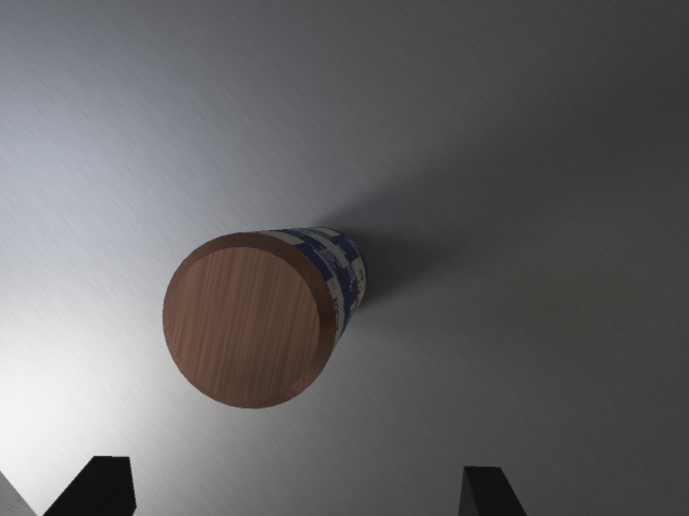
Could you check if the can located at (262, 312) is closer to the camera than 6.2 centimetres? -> nope
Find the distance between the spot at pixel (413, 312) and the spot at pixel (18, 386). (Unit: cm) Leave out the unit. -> 24.4
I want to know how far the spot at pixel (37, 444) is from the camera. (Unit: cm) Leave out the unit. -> 30.6
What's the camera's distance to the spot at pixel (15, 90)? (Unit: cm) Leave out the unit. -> 29.0
